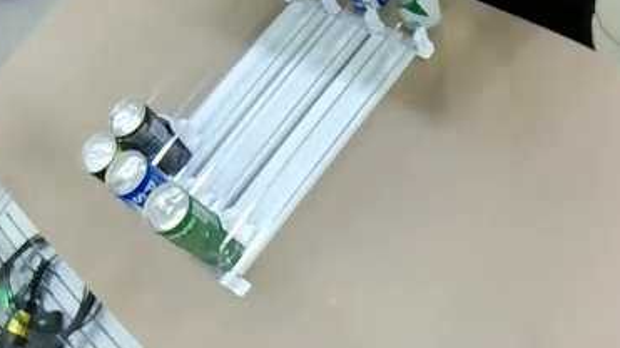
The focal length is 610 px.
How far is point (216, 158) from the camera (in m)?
0.763
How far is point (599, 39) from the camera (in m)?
1.611
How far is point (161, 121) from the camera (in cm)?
70.6
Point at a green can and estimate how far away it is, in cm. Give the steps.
Location: (174, 213)
Opposite edges: (180, 247), (208, 209)
Size in pixels = sqrt((208 - 180)^2 + (247 - 209)^2) = 47 px
Real size: about 4.7 cm
Distance = focal length * real size / size in pixels = 610 * 4.7 / 47 = 61.0 cm
